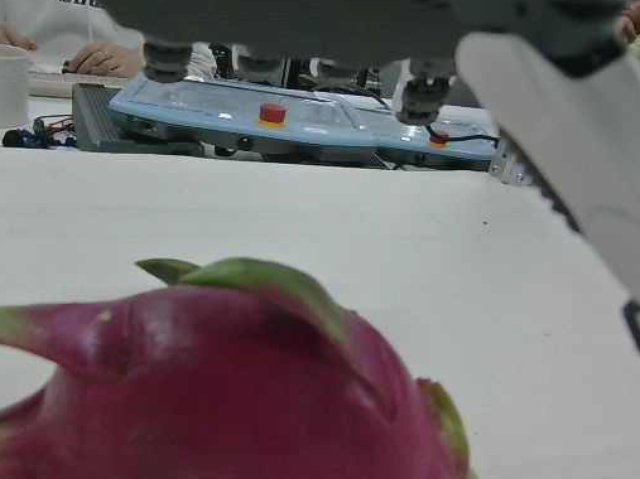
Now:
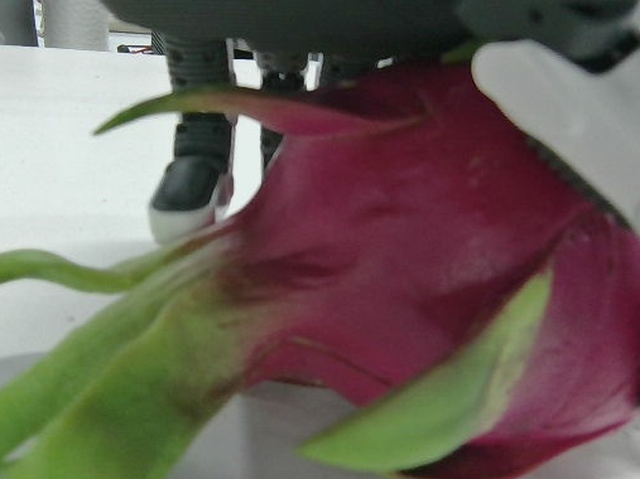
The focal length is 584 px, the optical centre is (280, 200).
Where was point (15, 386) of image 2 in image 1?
out of view
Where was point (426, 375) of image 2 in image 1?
out of view
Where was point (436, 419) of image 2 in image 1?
out of view
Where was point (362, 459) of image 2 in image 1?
out of view
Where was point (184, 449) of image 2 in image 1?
out of view
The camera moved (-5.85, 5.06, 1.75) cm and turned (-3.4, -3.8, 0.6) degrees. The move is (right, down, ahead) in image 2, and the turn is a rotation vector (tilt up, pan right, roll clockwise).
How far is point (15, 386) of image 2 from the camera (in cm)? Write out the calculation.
In image 1: out of view, so can't triangulate
Depth ≈ 10.6 cm
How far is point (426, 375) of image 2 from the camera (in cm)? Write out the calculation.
In image 1: out of view, so can't triangulate
Depth ≈ 12.5 cm
